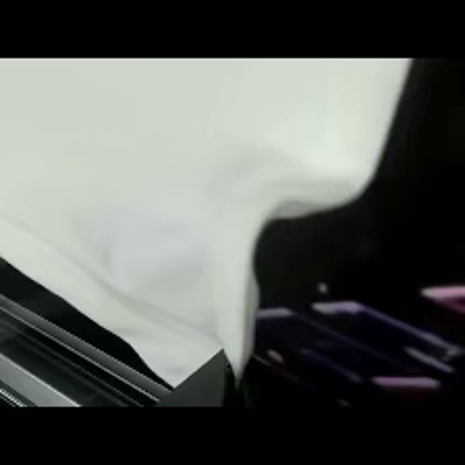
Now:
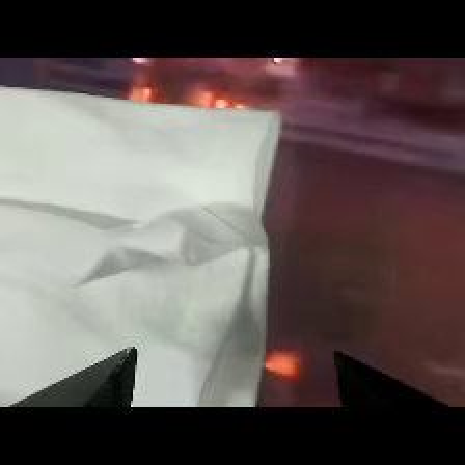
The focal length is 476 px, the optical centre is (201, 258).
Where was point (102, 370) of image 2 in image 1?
on the gripper
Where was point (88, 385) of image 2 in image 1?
on the gripper
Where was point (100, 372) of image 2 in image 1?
on the gripper
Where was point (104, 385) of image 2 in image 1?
on the gripper
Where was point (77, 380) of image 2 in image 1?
on the gripper
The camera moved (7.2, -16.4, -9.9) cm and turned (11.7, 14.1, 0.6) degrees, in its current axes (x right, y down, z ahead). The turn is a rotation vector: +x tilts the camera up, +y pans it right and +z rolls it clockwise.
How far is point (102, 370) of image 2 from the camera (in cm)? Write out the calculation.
In image 1: it moves with the camera, so can't triangulate
Depth by eye ≈ 16.3 cm
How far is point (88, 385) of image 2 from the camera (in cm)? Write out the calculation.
In image 1: it moves with the camera, so can't triangulate
Depth by eye ≈ 14.9 cm
